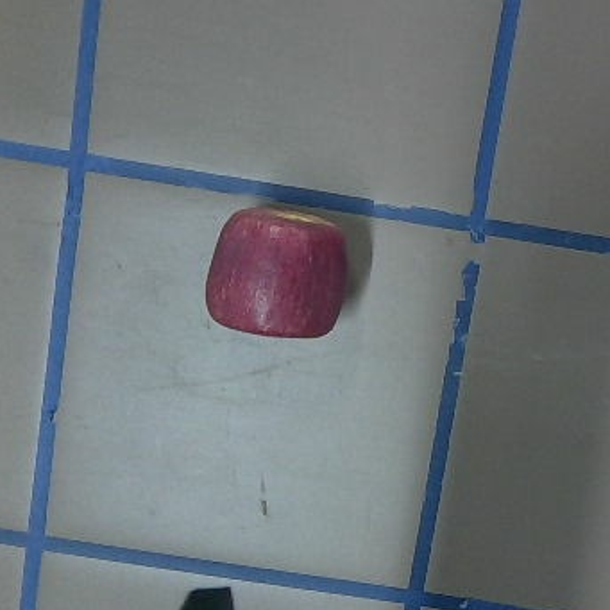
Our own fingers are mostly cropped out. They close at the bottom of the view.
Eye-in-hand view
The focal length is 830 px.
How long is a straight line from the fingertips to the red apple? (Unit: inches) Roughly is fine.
About 12 inches straight-line.
